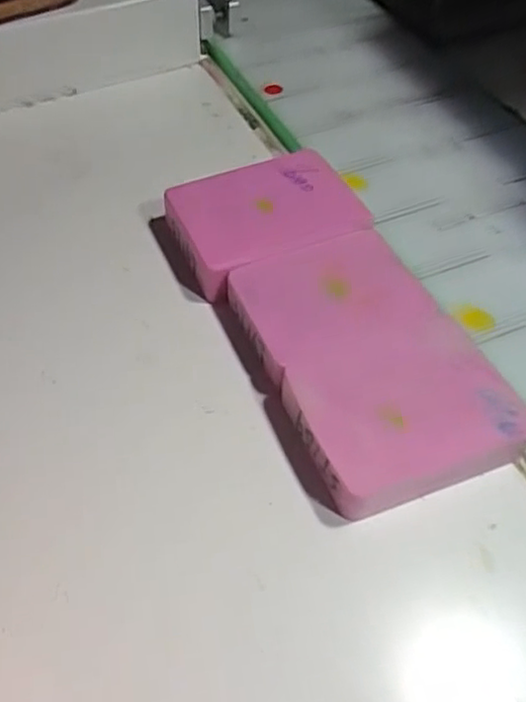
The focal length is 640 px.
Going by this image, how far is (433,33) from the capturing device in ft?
1.302

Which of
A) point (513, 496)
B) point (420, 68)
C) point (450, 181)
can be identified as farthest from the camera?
point (513, 496)

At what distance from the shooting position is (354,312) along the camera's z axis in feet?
0.806

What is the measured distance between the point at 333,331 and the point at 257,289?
0.114 feet

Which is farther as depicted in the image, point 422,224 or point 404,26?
point 404,26

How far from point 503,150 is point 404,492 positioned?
19.7 cm

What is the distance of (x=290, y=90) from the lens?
1.180 ft

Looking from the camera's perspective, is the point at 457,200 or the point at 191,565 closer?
the point at 457,200

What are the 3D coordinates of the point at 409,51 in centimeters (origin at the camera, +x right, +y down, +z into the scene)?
(8.3, -17.1, 38.0)

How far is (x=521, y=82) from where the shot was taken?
36.2 centimetres

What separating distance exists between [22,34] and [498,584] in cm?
65.3

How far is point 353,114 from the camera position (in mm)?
342

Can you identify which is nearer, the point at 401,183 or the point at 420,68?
the point at 401,183

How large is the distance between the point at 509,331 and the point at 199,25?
0.254m

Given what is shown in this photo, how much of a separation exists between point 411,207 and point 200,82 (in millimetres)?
163

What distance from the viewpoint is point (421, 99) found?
0.352 meters

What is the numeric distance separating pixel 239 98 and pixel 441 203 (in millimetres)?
138

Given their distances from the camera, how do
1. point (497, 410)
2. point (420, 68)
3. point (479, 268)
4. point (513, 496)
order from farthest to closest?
point (513, 496) > point (420, 68) > point (479, 268) > point (497, 410)

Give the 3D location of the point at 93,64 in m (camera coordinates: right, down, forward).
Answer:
(-0.097, -0.164, 0.363)

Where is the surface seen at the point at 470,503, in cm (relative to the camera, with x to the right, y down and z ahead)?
(20.9, 15.6, 67.8)

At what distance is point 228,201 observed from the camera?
0.282 meters

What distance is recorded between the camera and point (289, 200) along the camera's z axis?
281 millimetres

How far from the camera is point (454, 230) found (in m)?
0.290
